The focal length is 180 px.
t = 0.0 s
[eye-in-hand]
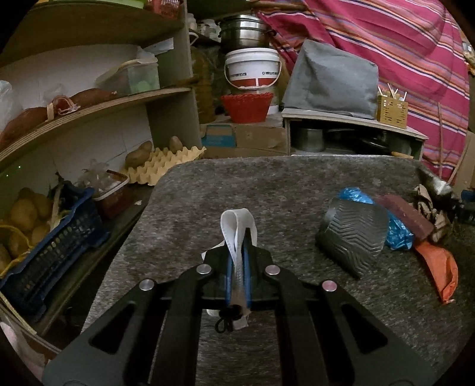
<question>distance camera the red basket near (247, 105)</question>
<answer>686 mm</answer>
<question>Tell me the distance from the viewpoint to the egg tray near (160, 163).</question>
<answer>630 mm</answer>
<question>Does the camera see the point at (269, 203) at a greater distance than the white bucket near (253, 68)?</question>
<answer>nope</answer>
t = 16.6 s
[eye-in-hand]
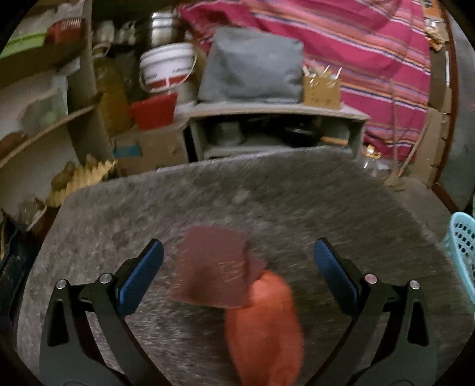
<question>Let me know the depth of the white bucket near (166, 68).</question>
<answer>675 mm</answer>
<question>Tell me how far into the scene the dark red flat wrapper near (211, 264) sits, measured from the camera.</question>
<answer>153 mm</answer>
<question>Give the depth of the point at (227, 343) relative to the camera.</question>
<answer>122 mm</answer>
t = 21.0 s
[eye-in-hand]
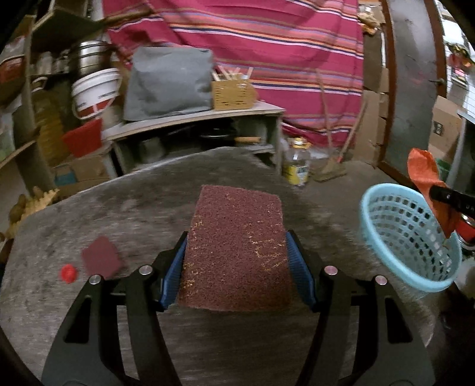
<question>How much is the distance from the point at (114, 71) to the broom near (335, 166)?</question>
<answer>1593 mm</answer>
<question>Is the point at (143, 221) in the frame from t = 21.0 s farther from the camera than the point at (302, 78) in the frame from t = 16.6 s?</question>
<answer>nope</answer>
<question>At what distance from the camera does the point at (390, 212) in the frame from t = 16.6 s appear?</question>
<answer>219 mm</answer>
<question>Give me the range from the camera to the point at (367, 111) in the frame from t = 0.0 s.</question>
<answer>634 mm</answer>
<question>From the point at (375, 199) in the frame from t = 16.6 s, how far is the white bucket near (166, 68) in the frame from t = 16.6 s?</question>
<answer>918 mm</answer>
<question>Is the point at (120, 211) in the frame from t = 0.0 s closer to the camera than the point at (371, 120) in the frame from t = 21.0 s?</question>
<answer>yep</answer>
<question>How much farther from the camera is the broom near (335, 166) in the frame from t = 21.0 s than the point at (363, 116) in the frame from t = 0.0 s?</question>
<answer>606 mm</answer>
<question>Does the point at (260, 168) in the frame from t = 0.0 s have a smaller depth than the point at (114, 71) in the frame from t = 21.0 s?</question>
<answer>yep</answer>
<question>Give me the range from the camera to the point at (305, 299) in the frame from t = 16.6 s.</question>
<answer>150 mm</answer>
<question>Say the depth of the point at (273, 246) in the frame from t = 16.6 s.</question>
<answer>211 mm</answer>
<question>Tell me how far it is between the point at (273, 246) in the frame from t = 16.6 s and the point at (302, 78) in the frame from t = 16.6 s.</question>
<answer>699 mm</answer>
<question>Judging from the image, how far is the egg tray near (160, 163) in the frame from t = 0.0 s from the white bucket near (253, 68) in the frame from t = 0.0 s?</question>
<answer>630 mm</answer>
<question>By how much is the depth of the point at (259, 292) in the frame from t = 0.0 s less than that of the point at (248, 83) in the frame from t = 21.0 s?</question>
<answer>617 mm</answer>
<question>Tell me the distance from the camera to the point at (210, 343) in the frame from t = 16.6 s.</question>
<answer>122 mm</answer>
